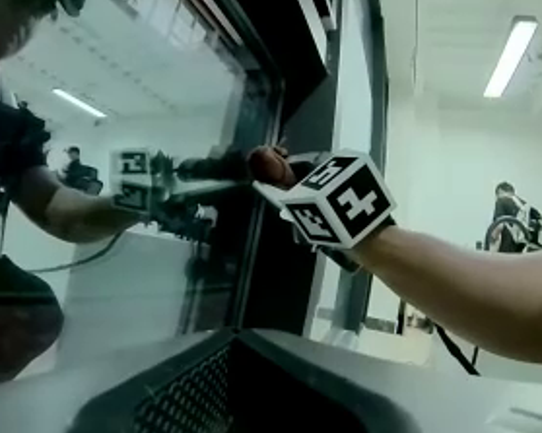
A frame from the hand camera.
Query: Estimate, in the real 3D scene, the distance from the spot at pixel (441, 200) to the spot at pixel (109, 55).
Result: around 342.0 cm
Query: How far does the camera sit from the spot at pixel (360, 173)?
Result: around 26.0 cm
Query: The spot at pixel (109, 55) and the spot at pixel (156, 22): which is further from the camera?
Result: the spot at pixel (156, 22)
Query: What's the distance to the spot at pixel (331, 94) from the camera position?
Result: around 49.0 cm
Query: What is the distance between the camera and the spot at pixel (465, 202)?
Result: around 297.7 cm
Query: Range to the spot at pixel (327, 117)?
Result: around 49.2 cm
Query: Give the depth of the spot at pixel (441, 200) relative to the camera.
Result: around 300.7 cm
